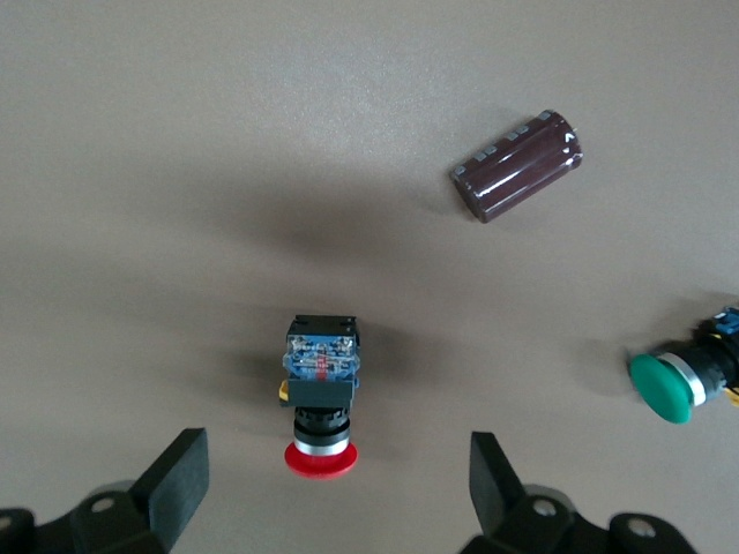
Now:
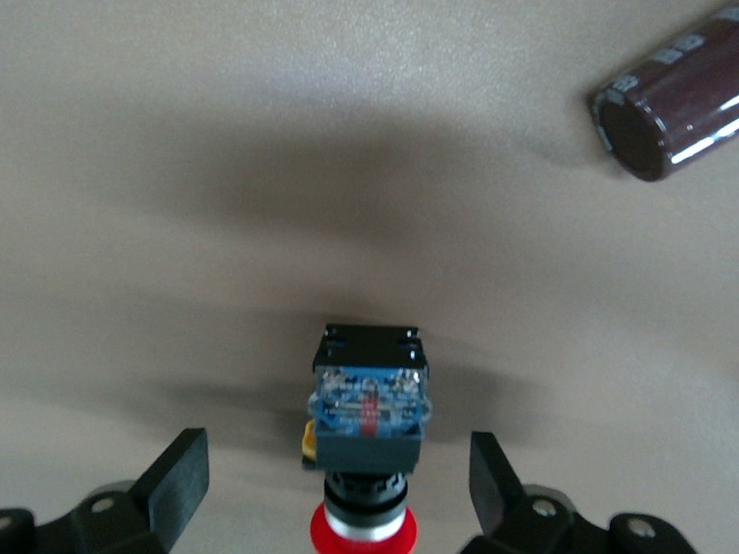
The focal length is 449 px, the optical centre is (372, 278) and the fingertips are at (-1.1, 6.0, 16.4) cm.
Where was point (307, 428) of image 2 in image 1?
[283, 381]
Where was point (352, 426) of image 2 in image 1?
[310, 374]
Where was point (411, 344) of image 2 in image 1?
[349, 325]
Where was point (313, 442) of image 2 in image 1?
[286, 388]
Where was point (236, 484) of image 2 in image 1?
[230, 430]
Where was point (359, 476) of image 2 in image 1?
[316, 409]
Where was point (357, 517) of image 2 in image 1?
[314, 439]
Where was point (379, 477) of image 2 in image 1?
[328, 410]
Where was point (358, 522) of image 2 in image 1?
[315, 442]
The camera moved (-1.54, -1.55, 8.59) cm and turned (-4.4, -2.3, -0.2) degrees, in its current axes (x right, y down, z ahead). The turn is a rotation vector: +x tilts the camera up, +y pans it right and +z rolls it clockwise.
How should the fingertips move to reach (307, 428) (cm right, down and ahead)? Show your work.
In image 1: (283, 381)
Lens distortion: small
Corrected for the turn = (283, 381) rotated by (4.4, 2.3, 0.2) degrees = (302, 344)
Disparity in y = 344 - 428 = -84 px
Pixels from centre = 344 - 278 = 66 px
Depth = (focal length * move down - pixels from centre * move ahead) / disparity = (449 * (-1.55) - 66 * 8.59) / (-84) = (-695.95 - 566.94) / (-84) = -1262.89 / (-84) = 15.0 cm
Right of the camera = (x - centre x) * depth / focal length = (307 - 372) * 15.0 / 449 = -2.2 cm
Down from the camera = (y - centre y) * depth / focal length = (428 - 278) * 15.0 / 449 = 5.0 cm
Offset = (right, down, depth) - fingertips = (-2.2, 5.0, 15.0) - (-1.1, 6.0, 16.4) = (-1.1, -1.0, -1.4) cm
Between the fingers? maybe
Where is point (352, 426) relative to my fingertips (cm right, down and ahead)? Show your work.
In image 1: (310, 374)
Lens distortion: small
Corrected for the turn = (310, 374) rotated by (4.4, 2.3, 0.2) degrees = (329, 338)
Disparity in y = 338 - 426 = -88 px
Pixels from centre = 338 - 278 = 60 px
Depth = (focal length * move down - pixels from centre * move ahead) / disparity = (449 * (-1.55) - 60 * 8.59) / (-88) = (-695.95 - 515.4) / (-88) = -1211.35 / (-88) = 13.8 cm
Right of the camera = (x - centre x) * depth / focal length = (352 - 372) * 13.8 / 449 = -0.6 cm
Down from the camera = (y - centre y) * depth / focal length = (426 - 278) * 13.8 / 449 = 4.5 cm
Offset = (right, down, depth) - fingertips = (-0.6, 4.5, 13.8) - (-1.1, 6.0, 16.4) = (0.5, -1.5, -2.6) cm
Between the fingers? maybe
